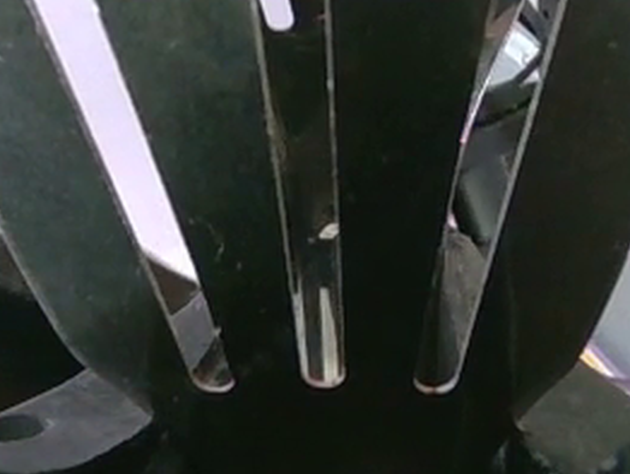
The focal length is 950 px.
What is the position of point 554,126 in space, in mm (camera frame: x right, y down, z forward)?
(17, -8, 65)

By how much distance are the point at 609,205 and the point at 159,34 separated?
1.36 inches

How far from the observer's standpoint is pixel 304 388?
0.081 metres

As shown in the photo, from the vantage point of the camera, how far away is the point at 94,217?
72mm

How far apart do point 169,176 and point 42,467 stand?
1.04 inches

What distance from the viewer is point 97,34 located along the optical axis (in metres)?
0.062

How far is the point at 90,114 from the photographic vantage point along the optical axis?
0.067 meters

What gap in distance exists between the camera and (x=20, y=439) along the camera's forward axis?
3.04 inches

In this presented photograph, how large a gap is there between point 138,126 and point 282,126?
1.0cm

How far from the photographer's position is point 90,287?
76mm

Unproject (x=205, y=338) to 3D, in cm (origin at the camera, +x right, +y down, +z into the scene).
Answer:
(-0.9, 0.8, 7.9)

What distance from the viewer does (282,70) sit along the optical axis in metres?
0.068

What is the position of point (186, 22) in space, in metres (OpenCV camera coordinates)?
(-0.008, -0.014, 0.061)

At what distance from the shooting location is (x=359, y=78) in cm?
6.3

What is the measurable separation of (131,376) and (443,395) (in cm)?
2.6

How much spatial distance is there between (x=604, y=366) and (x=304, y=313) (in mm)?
674

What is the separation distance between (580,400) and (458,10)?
0.039 m

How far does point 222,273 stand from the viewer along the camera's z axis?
7.3 centimetres
